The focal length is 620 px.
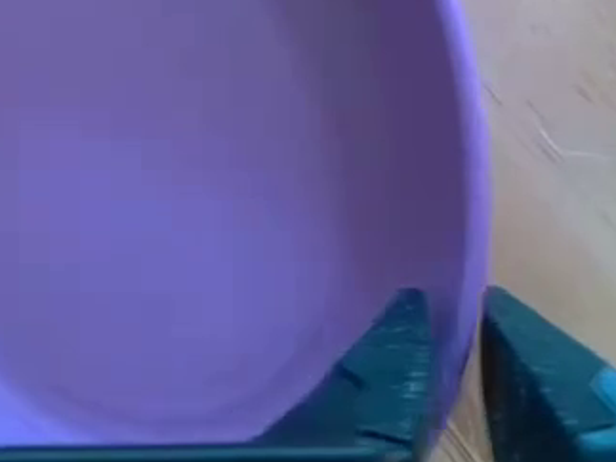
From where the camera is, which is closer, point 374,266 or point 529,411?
point 529,411

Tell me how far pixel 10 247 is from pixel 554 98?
0.466 ft

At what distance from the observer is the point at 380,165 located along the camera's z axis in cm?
11.8

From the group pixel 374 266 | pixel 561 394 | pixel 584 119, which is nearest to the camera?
pixel 561 394

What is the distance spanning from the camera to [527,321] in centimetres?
8.6

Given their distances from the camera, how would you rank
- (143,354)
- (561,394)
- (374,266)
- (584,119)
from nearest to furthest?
(561,394) < (584,119) < (374,266) < (143,354)

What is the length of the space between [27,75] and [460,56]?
0.369 feet

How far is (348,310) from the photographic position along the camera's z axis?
0.130m

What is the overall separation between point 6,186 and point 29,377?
5.1cm

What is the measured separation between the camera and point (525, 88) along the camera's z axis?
106 millimetres

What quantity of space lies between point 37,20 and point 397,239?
103 mm

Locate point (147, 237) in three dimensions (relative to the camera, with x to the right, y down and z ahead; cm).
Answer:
(-3.7, 0.1, 15.4)

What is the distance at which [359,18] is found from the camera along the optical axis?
114 mm

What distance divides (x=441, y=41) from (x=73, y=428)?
0.448 feet

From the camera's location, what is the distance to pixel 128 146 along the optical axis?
151 mm

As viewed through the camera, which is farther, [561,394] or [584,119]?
[584,119]

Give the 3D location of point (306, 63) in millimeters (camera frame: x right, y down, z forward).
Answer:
(0, -34, 124)

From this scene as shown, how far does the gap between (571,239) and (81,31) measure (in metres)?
0.119

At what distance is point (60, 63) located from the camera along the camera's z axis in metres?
0.155

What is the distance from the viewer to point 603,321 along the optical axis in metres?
0.110

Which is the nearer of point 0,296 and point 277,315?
point 277,315

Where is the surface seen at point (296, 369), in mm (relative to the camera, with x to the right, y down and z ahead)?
(-2, 30, 140)

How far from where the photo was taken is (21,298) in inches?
6.92
